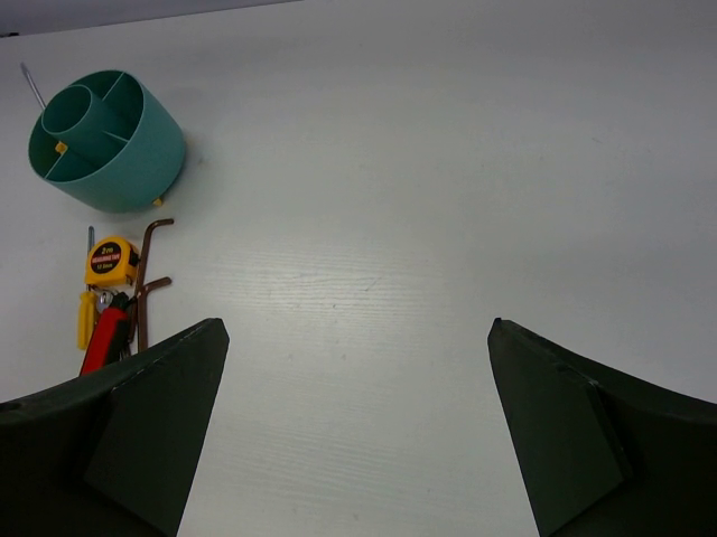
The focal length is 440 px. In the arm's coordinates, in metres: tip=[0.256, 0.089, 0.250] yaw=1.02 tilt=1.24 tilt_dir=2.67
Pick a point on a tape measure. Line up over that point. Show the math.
Tape measure: pixel (113, 260)
Going straight down, the gripper lands at: (428, 395)
Error right in the image ≈ -0.337 m
Error up in the image ≈ 0.152 m
Image right, in the arm's axes = (cos(yaw), sin(yaw)) = (cos(1.02), sin(1.02)) = (0.523, 0.852)
Image up, in the arm's axes = (-sin(yaw), cos(yaw)) = (-0.852, 0.523)
Move = error right × image right + error up × image up = -0.337 × (0.523, 0.852) + 0.152 × (-0.852, 0.523) = (-0.306, -0.208) m
Target = tip + move = (0.256, 0.089) + (-0.306, -0.208) = (-0.050, -0.119) m
Distance to move = √((-0.306)² + (-0.208)²) = 0.370 m
Lined up before moving (within 0.02 m)? 0.370 ≥ 0.02, so no
